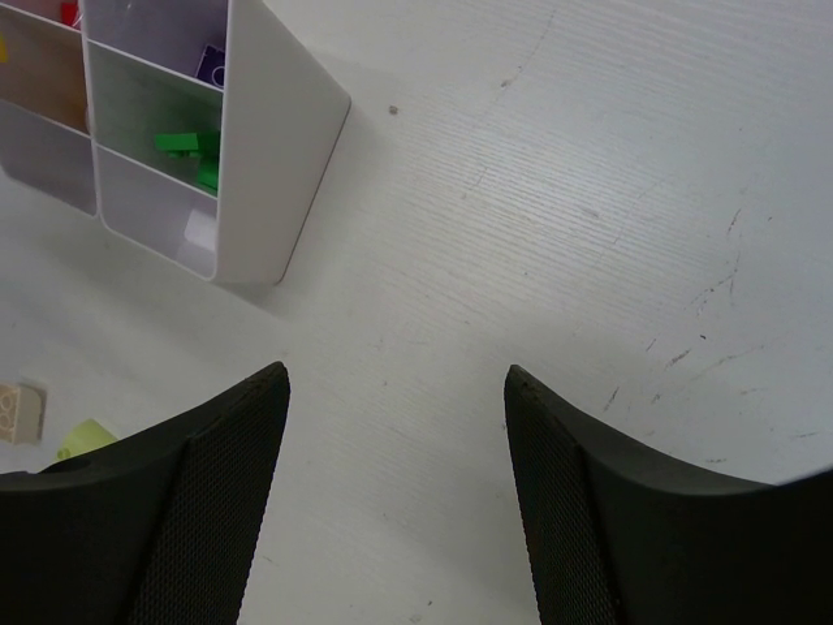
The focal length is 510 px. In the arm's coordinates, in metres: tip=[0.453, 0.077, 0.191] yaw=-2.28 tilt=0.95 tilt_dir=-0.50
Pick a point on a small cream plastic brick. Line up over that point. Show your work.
Small cream plastic brick: at (21, 404)
Spot straight below the gripper: (488, 354)
Error right in the picture ~ -0.376 m
Error up in the picture ~ -0.046 m
Picture right, in the arm's axes = (cos(yaw), sin(yaw)) = (cos(-2.28), sin(-2.28)) = (-0.651, -0.759)
Picture up, in the arm's axes = (-sin(yaw), cos(yaw)) = (0.759, -0.651)
Move = error right * picture right + error up * picture up = -0.376 * (-0.651, -0.759) + (-0.046) * (0.759, -0.651) = (0.210, 0.315) m
Target = tip + move = (0.453, 0.077) + (0.210, 0.315) = (0.663, 0.392) m
Length of the move = sqrt(0.210**2 + 0.315**2) = 0.379 m
Lined up already (within 0.02 m)? 0.379 >= 0.02, so no
